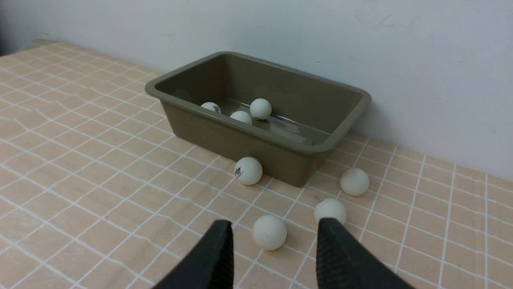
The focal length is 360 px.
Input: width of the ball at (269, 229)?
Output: 4.0 cm
